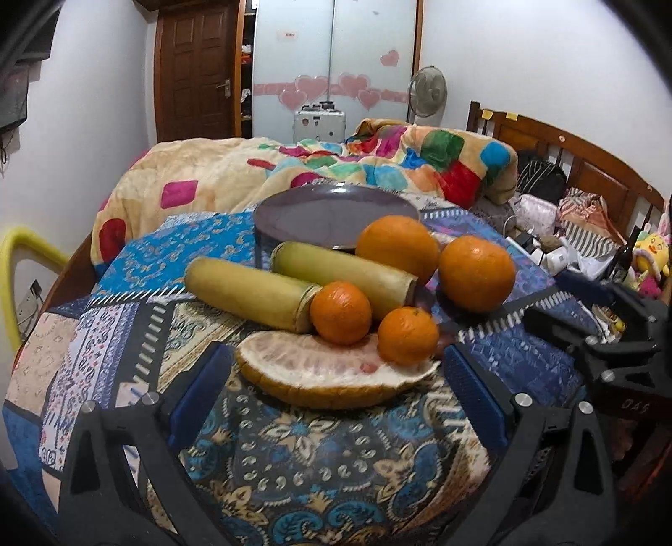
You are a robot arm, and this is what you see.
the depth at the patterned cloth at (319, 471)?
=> Approximately 3.6 in
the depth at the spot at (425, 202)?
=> Approximately 14.5 in
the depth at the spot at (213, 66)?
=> Approximately 65.0 in
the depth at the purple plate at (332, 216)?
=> Approximately 12.2 in
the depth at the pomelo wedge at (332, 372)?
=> Approximately 4.7 in
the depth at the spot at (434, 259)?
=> Approximately 7.0 in
